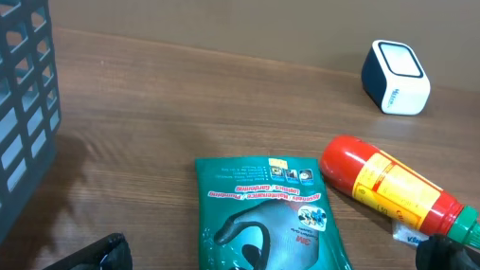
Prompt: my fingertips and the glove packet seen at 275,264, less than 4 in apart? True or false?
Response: False.

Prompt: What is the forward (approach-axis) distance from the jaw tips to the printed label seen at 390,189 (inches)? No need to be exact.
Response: 7 in more.

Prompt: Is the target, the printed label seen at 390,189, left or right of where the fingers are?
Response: Should be right.

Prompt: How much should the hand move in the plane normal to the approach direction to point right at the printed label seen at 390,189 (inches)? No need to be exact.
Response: Move 4 in to the right and 4 in down.

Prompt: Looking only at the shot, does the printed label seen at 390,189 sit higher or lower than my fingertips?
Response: In the shot, the printed label seen at 390,189 appears higher than the fingertips.

